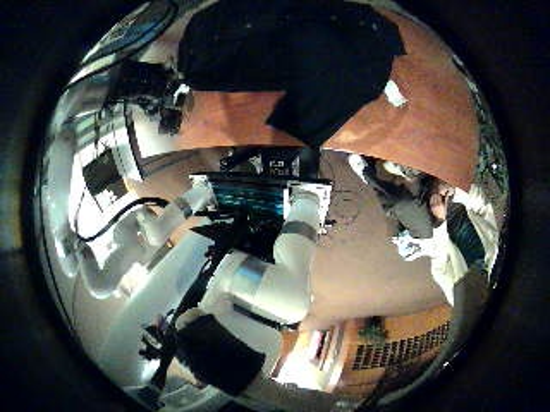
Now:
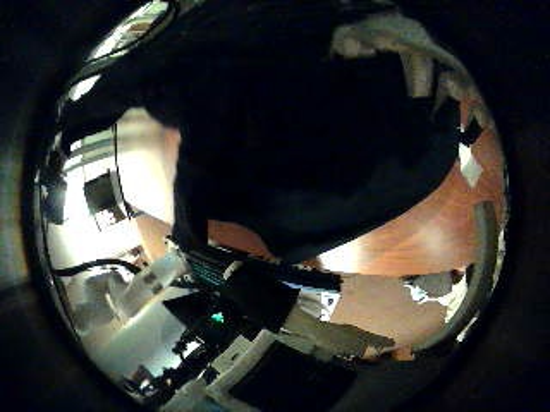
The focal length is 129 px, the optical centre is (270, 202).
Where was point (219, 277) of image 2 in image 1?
[242, 194]
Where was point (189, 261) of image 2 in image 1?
[215, 189]
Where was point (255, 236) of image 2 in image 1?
[283, 132]
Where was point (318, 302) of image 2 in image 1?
[318, 195]
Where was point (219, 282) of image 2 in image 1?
[241, 200]
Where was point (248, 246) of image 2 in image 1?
[278, 140]
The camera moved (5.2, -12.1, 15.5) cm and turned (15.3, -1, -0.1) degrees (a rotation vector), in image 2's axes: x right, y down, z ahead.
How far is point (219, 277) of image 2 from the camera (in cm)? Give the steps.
In image 1: (242, 194)
Lens distortion: too large to triangulate
Estimated depth ≈ 33.1 cm
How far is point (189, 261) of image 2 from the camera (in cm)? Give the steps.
In image 1: (215, 189)
Lens distortion: too large to triangulate
Estimated depth ≈ 38.0 cm
